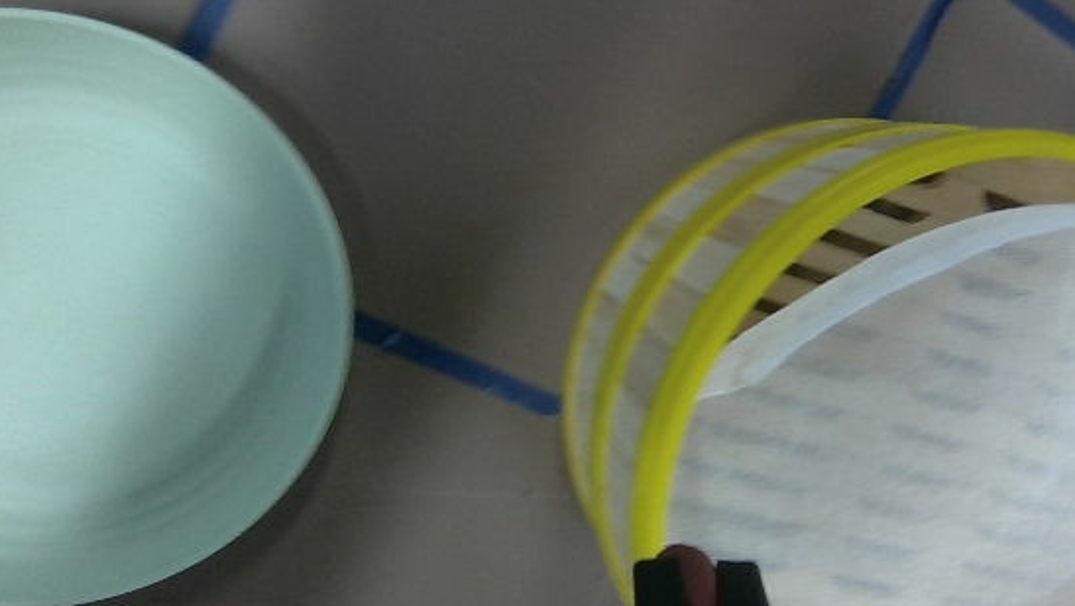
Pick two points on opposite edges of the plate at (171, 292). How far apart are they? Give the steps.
True size: about 17.5 cm
Edge pixels: (170, 50), (170, 573)
Apparent size = 573 - 50 = 523 px
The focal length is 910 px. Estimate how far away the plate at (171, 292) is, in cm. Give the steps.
Distance = focal length * true size / apparent size = 910 * 17.5 / 523 = 30.4 cm
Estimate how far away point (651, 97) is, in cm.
36.1
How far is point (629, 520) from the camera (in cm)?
24.9
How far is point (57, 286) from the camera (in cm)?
29.6
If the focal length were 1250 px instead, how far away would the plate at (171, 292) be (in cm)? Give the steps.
Distance = focal length * true size / apparent size = 1250 * 17.5 / 523 = 41.8 cm
